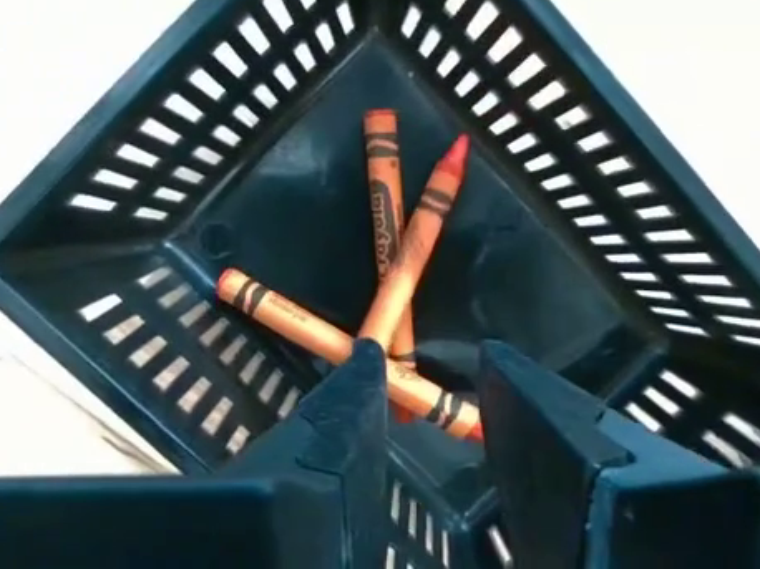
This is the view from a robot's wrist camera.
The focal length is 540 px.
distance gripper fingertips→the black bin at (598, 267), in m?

0.070 m

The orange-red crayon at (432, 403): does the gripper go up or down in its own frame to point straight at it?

Down

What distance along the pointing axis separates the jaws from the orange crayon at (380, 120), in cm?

4.8 cm

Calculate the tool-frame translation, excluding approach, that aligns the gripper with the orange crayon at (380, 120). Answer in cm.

1.3 cm left, 4.3 cm up

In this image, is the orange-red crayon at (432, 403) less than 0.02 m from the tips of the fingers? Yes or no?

No

